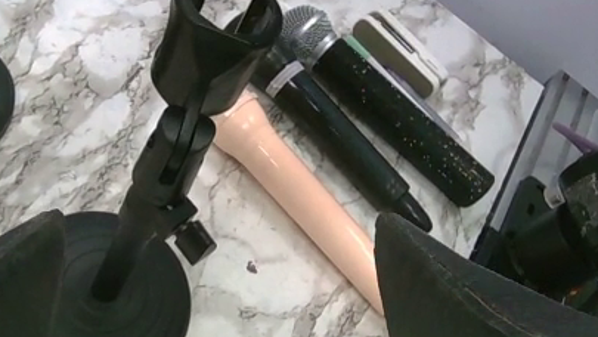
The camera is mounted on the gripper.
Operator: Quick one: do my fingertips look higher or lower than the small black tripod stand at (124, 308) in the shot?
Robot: The fingertips are higher in the shot.
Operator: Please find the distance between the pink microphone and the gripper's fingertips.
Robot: Distance is 274 mm.
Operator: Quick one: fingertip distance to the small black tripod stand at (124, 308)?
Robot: The small black tripod stand at (124, 308) is 215 mm away.
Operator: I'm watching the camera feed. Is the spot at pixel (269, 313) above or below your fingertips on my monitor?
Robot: In the picture, the spot at pixel (269, 313) is below the fingertips.
